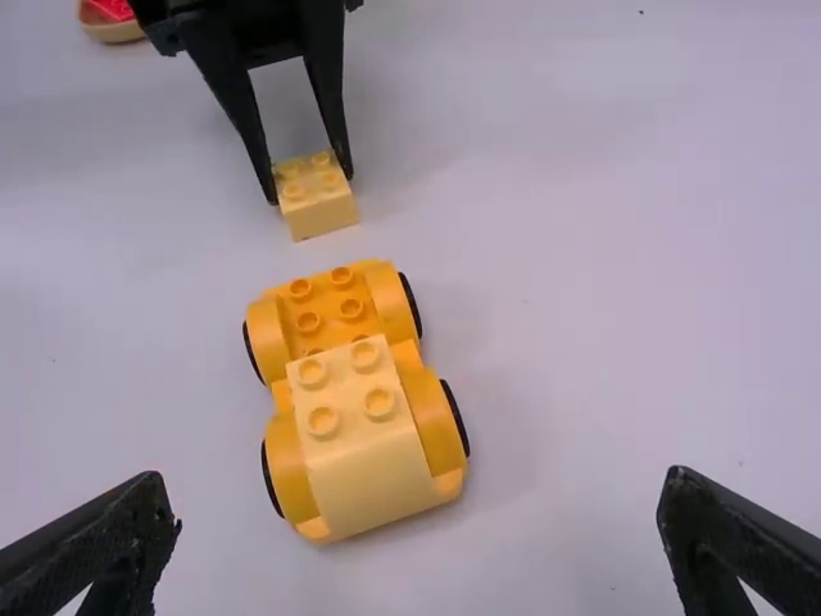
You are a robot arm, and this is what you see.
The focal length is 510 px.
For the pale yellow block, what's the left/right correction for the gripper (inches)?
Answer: 0.5 inches to the left
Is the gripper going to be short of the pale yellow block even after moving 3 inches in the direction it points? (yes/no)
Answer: no
